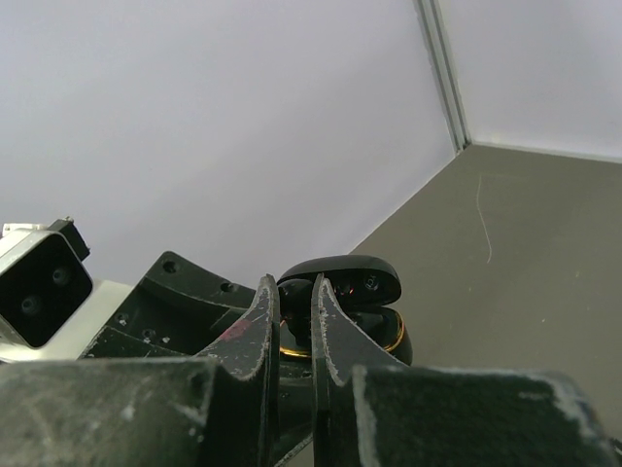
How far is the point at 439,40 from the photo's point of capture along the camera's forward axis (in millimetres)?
741

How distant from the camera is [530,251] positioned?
559 millimetres

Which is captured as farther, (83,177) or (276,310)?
(83,177)

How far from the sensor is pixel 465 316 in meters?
0.527

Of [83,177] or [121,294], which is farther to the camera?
[83,177]

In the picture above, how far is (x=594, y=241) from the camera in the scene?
524 mm

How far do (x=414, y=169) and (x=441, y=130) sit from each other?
0.109 meters

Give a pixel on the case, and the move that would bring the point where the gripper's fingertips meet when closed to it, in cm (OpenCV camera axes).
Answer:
(389, 336), offset (3.5, 2.0, 0.5)

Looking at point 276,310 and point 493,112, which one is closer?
point 276,310

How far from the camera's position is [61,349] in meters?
0.169

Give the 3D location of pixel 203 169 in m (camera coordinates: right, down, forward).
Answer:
(-0.169, -0.105, 0.600)

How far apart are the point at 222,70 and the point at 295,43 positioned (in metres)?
0.134

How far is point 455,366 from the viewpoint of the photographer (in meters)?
0.481

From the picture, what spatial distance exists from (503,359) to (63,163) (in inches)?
24.25

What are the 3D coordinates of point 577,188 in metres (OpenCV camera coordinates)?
(0.431, -0.078, 0.608)

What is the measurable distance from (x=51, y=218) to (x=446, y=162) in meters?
0.765

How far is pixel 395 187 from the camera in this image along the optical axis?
32.17 inches

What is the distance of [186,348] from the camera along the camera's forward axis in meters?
0.186
